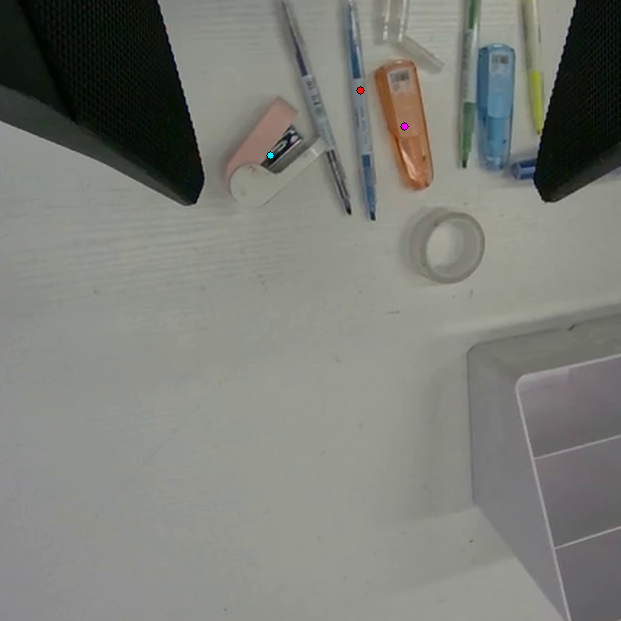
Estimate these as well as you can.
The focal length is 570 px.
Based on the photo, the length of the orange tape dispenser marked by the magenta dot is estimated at 86 mm.
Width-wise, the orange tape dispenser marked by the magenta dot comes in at 26 mm.
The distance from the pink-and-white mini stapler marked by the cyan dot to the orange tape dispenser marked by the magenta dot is 93 mm.
